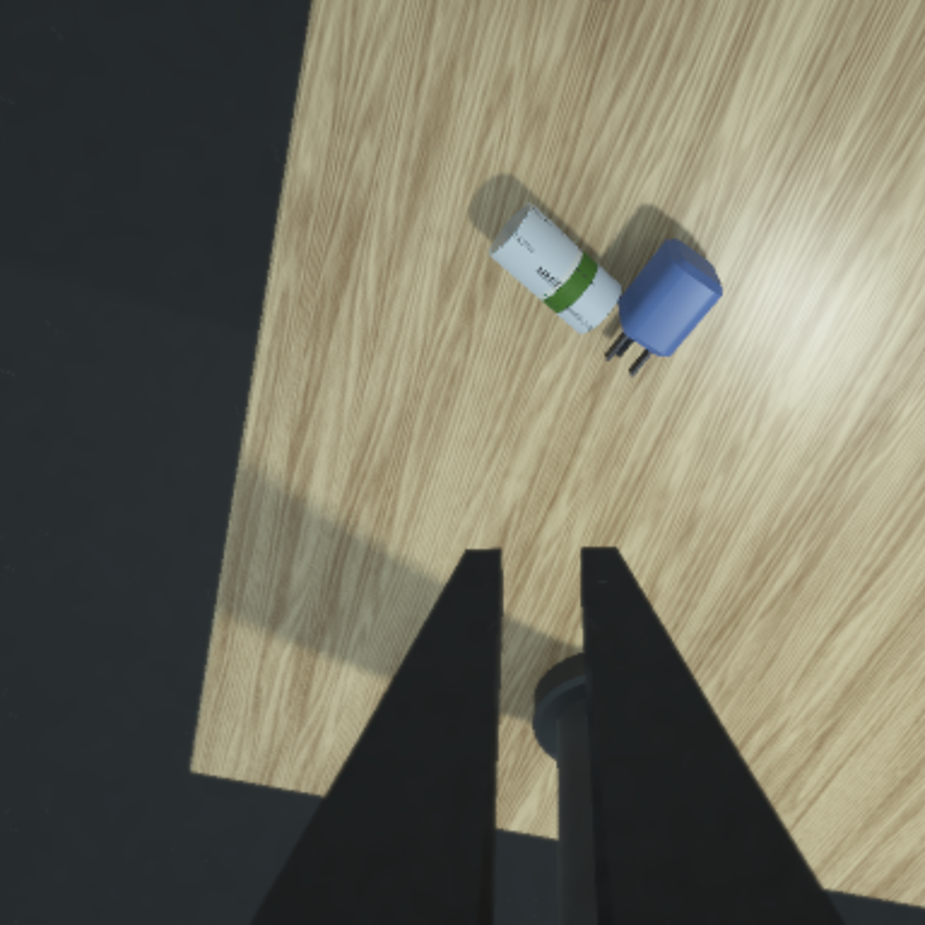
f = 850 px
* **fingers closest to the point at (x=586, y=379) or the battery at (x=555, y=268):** the battery at (x=555, y=268)
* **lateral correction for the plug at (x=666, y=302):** right
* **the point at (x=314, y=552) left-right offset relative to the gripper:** left by 118 millimeters
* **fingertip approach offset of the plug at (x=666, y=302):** 187 millimeters
